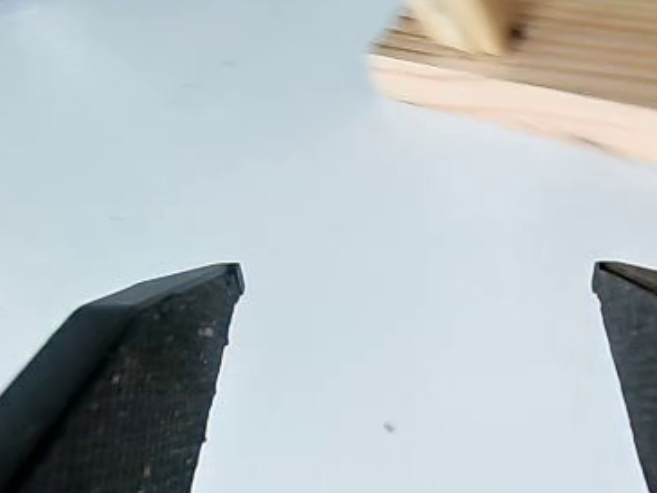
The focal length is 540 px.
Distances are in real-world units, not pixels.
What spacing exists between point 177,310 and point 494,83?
17.6 cm

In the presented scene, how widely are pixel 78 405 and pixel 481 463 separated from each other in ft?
0.42

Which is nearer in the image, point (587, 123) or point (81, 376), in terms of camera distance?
point (81, 376)

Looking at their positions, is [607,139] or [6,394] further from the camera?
[607,139]

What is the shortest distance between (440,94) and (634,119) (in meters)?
0.09

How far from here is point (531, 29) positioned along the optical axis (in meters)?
0.22

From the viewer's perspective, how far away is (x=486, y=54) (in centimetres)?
22.3

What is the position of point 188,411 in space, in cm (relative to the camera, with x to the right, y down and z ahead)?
(-2.0, 2.4, 8.4)

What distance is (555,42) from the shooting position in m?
0.21

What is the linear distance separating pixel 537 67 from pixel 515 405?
13.1 centimetres

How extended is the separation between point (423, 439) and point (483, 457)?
1.9 centimetres

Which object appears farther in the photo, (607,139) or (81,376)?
(607,139)

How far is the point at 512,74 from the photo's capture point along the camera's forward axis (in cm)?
21.1

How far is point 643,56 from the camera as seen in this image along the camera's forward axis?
192mm

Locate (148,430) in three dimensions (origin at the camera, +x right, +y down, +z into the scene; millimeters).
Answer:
(-22, 23, 73)

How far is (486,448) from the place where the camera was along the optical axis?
0.16 metres

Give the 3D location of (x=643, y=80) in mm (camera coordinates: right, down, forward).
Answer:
(114, -61, 185)

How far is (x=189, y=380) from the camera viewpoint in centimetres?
8.5

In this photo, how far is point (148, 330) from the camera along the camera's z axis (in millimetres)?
74

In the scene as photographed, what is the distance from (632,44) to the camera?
0.20m

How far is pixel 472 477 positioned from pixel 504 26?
0.18 meters
